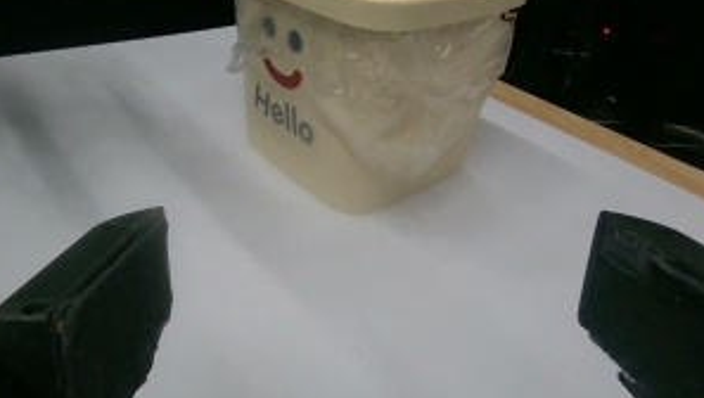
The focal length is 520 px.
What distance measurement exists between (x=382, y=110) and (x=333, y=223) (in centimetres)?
8.5

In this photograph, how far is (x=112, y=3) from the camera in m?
1.007

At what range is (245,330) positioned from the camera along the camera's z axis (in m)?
0.268

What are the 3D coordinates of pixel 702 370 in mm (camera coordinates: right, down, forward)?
(49, 24, 74)

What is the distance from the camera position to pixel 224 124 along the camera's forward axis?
0.445 meters

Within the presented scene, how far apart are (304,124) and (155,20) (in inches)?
34.83

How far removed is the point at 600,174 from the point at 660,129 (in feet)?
4.984

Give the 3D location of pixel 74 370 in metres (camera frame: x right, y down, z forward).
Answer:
(-0.034, 0.021, 0.061)

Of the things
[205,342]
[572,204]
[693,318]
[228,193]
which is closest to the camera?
[693,318]

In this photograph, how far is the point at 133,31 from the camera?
1.060 m

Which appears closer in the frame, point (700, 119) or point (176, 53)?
point (176, 53)

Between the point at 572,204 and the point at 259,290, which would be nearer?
the point at 259,290

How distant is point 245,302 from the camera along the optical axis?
11.19 inches

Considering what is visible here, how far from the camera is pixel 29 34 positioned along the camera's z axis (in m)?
0.950

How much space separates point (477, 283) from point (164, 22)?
3.293 feet

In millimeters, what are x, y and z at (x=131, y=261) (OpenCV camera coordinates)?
(-33, 9, 74)

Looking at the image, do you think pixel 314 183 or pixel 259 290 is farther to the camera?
pixel 314 183

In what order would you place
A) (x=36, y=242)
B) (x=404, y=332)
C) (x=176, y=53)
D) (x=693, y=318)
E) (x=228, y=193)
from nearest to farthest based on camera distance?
(x=693, y=318), (x=404, y=332), (x=36, y=242), (x=228, y=193), (x=176, y=53)

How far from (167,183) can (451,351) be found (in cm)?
22.9

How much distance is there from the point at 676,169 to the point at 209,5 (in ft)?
3.186

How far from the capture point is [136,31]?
3.486ft

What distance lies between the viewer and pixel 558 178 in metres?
0.431

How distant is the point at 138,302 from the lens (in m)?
0.077
